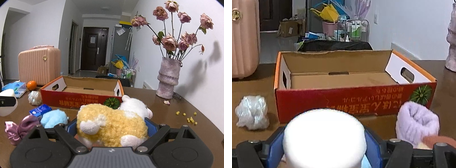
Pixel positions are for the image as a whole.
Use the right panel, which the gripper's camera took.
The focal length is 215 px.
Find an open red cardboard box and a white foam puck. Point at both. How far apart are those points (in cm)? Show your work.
Open red cardboard box: pixel (355, 105), depth ~ 39.2 cm
White foam puck: pixel (325, 147), depth ~ 11.9 cm
Offset in the image plane ~ 5.6 cm
Depth offset = 39.2 - 11.9 = 27.3 cm
Straight-line distance = sqrt(offset in the image plane**2 + depth offset**2) = sqrt(5.6**2 + 27.3**2) = 27.9 cm
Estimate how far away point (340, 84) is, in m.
0.550
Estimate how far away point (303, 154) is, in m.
0.115
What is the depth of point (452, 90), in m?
0.530
